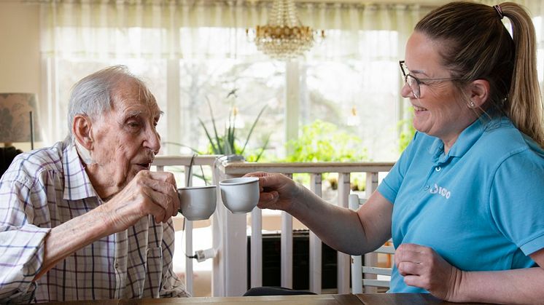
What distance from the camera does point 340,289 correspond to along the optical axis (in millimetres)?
2416

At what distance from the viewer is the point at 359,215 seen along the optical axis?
1608 mm

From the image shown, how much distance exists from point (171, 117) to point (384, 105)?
2.55 m

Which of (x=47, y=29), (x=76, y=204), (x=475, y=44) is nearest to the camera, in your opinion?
(x=475, y=44)

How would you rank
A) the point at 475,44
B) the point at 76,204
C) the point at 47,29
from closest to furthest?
the point at 475,44 < the point at 76,204 < the point at 47,29

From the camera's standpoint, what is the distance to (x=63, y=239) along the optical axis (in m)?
1.17

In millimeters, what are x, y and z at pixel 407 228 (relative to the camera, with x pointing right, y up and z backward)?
(313, -175, -1345)

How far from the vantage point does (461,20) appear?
123 centimetres

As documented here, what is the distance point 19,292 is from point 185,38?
540 cm

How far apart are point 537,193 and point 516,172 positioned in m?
0.05

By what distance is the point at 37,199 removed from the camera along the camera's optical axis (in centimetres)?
135

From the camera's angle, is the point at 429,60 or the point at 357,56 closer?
the point at 429,60

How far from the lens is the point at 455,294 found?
113 cm

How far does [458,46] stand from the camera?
1.22m

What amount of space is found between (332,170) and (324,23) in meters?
4.57

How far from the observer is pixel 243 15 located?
6418mm

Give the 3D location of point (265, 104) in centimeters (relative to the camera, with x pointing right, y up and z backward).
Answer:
(-7, 56, -679)

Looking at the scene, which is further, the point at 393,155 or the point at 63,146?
the point at 393,155

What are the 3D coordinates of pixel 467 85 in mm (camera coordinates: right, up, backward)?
(418, 143, -1240)

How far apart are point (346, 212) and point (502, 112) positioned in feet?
1.69

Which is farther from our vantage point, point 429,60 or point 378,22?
point 378,22

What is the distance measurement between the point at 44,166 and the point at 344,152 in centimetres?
543

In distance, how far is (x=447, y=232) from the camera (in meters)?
1.18
